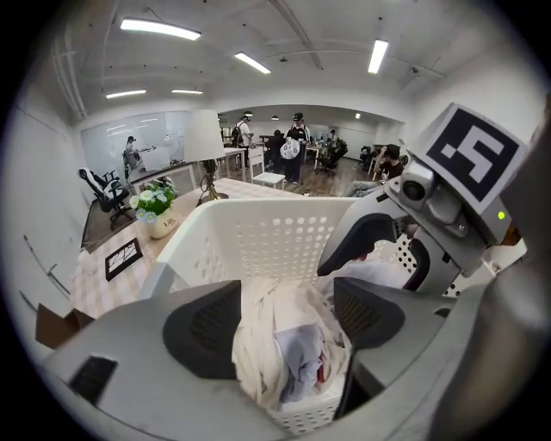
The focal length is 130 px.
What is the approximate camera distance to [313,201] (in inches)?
6.02

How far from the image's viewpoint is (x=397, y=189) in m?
0.090

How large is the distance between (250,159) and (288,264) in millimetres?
1796

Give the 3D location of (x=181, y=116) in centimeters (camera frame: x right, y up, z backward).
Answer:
(-375.7, 359.7, -322.7)

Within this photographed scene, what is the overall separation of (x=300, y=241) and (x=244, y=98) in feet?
18.460

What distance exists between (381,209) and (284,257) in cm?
14.7

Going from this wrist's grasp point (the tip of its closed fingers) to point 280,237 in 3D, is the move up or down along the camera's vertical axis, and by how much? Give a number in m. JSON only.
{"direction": "up", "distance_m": 0.024}

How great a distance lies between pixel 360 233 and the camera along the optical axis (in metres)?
0.122

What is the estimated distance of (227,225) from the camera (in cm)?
15.0

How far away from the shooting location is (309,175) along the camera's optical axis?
140.68 inches

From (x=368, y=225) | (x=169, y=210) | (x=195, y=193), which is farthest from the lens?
(x=195, y=193)

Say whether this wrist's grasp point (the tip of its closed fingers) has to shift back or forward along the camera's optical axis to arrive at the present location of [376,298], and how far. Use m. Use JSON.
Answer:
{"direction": "back", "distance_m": 0.061}

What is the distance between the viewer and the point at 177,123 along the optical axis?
3221mm

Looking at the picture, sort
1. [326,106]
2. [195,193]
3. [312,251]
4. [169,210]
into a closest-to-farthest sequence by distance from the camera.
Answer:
[312,251], [169,210], [195,193], [326,106]

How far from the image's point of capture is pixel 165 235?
345 mm

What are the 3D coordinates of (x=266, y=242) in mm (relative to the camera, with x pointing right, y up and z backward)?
(-26, -36, -175)

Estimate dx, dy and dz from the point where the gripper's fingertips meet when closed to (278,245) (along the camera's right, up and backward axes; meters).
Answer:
(-0.017, 0.012, -0.070)

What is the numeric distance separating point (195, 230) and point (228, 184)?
0.696 metres

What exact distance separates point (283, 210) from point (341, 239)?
7.2cm

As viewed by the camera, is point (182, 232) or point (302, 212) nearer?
point (182, 232)

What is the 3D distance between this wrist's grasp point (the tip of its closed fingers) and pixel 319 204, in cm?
8.9

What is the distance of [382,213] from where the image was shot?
10.1 centimetres

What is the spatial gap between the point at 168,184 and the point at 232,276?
15.33 inches

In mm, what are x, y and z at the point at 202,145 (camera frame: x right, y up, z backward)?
(-279, 237, -364)

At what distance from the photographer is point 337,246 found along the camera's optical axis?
125 millimetres

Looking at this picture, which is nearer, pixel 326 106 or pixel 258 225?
pixel 258 225
